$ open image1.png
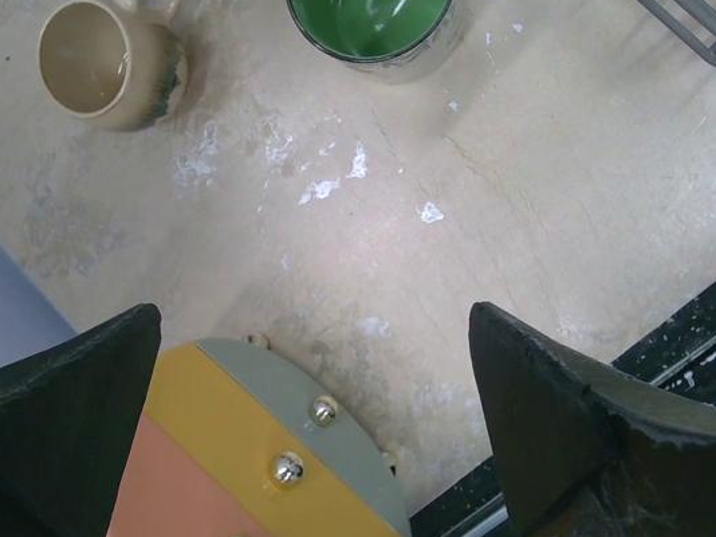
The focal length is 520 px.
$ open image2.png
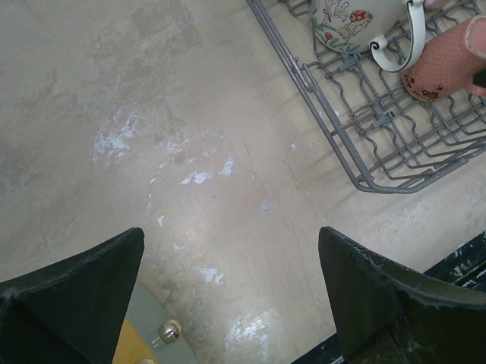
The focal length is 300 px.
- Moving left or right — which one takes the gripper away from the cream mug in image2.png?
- Left
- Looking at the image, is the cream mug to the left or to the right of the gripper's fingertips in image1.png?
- Left
